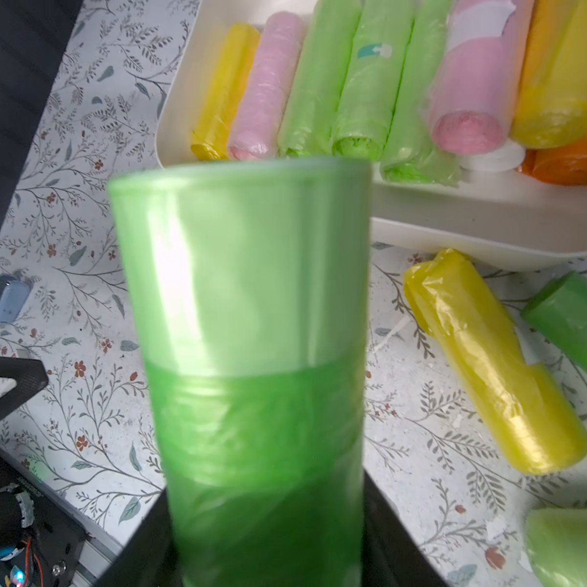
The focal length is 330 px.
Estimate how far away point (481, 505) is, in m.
0.240
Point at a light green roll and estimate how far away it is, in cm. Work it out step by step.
Position in the image: (382, 35)
Endpoints: (347, 72), (398, 83)
Size in pixels = sqrt((398 - 347)^2 + (83 - 72)^2) = 52 px
Real size ≈ 4.5 cm
Distance = focal length * real size / size in pixels = 330 * 4.5 / 52 = 28.6 cm
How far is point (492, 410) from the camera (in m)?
0.215
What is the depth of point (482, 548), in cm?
23.5
